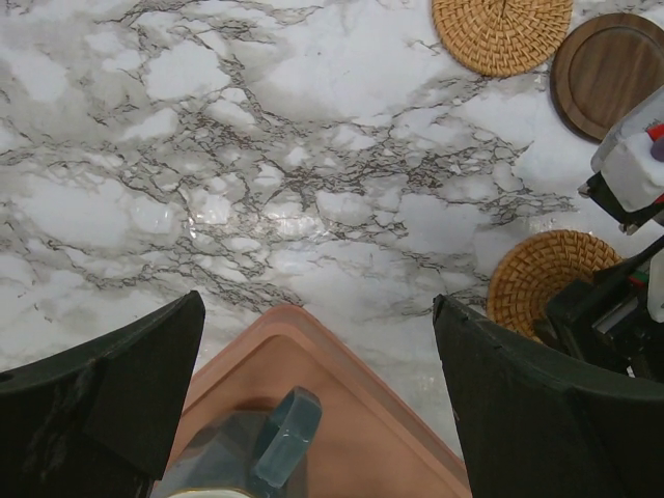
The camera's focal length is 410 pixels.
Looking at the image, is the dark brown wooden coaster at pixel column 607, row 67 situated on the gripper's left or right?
right

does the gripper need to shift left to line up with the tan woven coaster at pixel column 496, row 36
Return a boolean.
False

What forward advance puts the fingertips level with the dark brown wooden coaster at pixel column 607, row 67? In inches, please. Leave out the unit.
7.7

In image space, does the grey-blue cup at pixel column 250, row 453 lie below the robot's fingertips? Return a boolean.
True

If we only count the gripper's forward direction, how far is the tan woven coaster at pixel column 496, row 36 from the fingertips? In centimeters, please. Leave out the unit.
21.2

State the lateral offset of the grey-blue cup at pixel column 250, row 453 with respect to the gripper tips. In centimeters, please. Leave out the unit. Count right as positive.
-3.4

